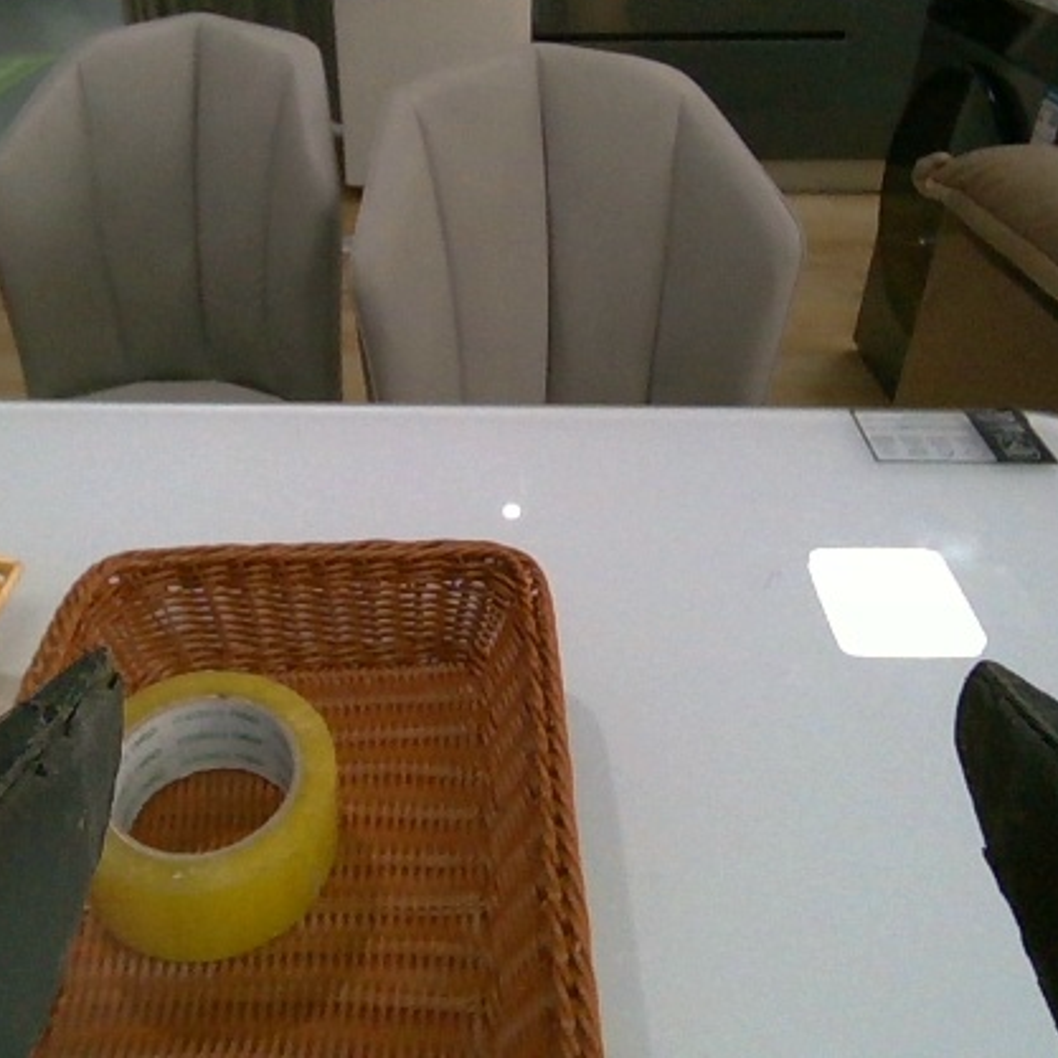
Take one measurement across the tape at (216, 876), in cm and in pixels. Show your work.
True span ≈ 12.3 cm
Edges: (197, 963), (249, 676)
Span in pixels = sqrt((249 - 197)^2 + (963 - 676)^2) = 292 px
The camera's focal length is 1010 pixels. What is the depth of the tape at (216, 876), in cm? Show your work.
Depth = focal length * true span / span in pixels = 1010 * 12.3 / 292 = 42.5 cm
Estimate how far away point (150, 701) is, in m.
0.473
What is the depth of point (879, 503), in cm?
72.6
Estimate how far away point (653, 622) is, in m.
0.600
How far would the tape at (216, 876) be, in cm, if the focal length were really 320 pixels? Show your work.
Depth = focal length * true span / span in pixels = 320 * 12.3 / 292 = 13.5 cm
